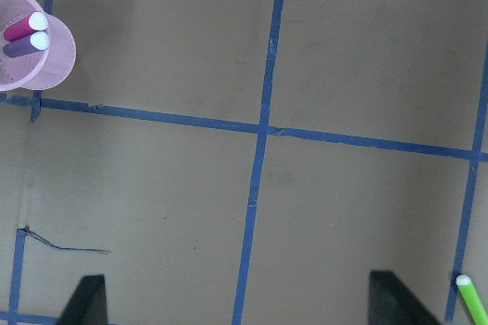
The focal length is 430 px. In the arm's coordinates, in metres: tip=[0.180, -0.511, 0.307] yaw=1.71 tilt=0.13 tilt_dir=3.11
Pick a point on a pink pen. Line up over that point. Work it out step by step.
Pink pen: pixel (34, 22)
Going straight down, the gripper lands at: (209, 184)
Offset right in the picture: about -0.143 m
Offset up in the picture: about 0.151 m
Picture right, in the arm's axes = (cos(yaw), sin(yaw)) = (cos(1.71), sin(1.71)) = (-0.139, 0.990)
Picture up, in the arm's axes = (-sin(yaw), cos(yaw)) = (-0.990, -0.139)
Move = offset right * picture right + offset up * picture up = -0.143 * (-0.139, 0.990) + 0.151 * (-0.990, -0.139) = (-0.130, -0.163) m
Target = tip + move = (0.180, -0.511) + (-0.130, -0.163) = (0.050, -0.674) m
Length of the move = sqrt((-0.130)^2 + (-0.163)^2) = 0.208 m
Lined up before the move (within 0.02 m)? 0.208 >= 0.02, so no
